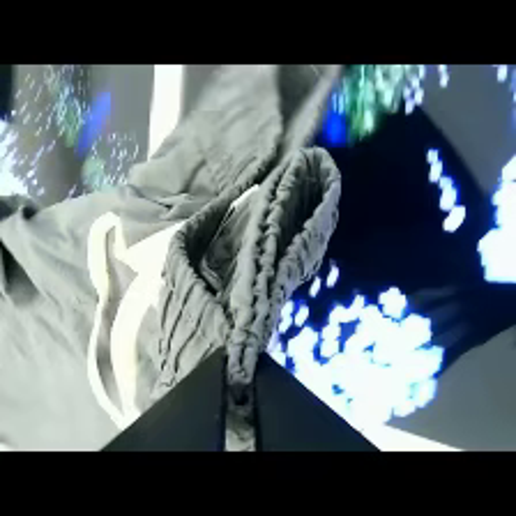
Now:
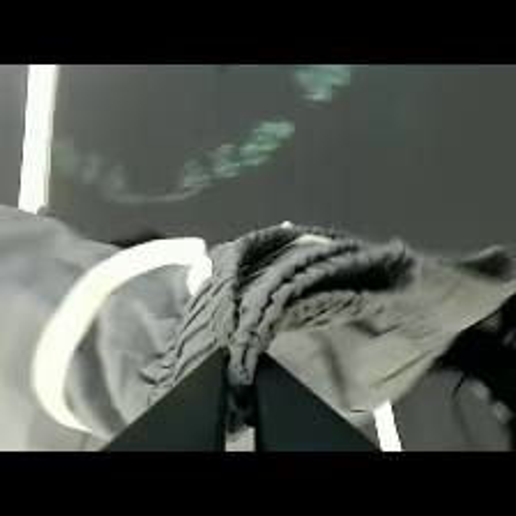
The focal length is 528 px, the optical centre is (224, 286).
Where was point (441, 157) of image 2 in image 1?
out of view
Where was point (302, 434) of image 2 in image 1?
on the gripper
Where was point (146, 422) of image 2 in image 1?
on the gripper
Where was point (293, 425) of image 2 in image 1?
on the gripper
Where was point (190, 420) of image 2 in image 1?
on the gripper
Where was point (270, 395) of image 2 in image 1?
on the gripper
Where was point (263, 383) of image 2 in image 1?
on the gripper
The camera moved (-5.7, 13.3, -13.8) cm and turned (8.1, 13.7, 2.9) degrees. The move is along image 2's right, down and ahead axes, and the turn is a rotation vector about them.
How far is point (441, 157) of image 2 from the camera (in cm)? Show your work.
Match in image 1: out of view, so can't triangulate
Depth by eye ~ 39.9 cm
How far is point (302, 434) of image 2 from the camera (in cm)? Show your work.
Match in image 1: it moves with the camera, so can't triangulate
Depth by eye ~ 10.8 cm
